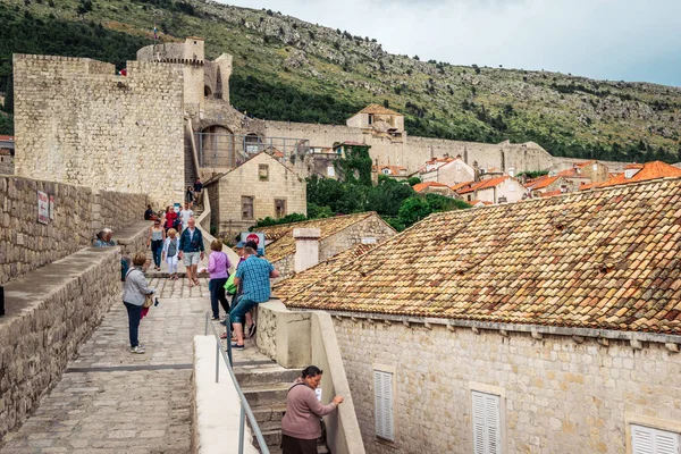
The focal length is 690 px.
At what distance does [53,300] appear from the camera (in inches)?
283

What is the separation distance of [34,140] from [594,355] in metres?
22.7

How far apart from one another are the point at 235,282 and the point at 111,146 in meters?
18.9

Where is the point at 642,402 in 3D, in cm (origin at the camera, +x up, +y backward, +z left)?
(-232, -914, -400)

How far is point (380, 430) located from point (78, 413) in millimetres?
8313

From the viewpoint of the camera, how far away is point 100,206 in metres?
15.5

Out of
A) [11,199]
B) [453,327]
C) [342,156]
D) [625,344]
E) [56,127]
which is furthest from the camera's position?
[342,156]

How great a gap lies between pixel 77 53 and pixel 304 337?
78.0 m

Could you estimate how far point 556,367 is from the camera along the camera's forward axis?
10.3 meters

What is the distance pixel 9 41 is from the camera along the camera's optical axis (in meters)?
78.0

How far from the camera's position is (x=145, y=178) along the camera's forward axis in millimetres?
26891

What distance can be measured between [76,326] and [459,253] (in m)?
8.57

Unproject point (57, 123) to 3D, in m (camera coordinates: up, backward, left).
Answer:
(3.94, -26.23, 10.74)

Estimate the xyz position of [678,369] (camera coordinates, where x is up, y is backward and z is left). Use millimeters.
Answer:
(-1797, -8727, -4259)

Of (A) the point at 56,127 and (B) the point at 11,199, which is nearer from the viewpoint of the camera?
(B) the point at 11,199

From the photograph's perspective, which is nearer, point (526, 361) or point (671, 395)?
point (671, 395)

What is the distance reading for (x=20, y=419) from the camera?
6.09 m

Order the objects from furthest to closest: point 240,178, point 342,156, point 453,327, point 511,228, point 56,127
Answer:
point 342,156
point 240,178
point 56,127
point 511,228
point 453,327

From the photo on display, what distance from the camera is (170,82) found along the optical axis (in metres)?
27.0

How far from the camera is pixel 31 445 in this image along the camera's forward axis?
5691 mm

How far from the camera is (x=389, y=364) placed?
13500mm

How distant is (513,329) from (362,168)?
4907 cm
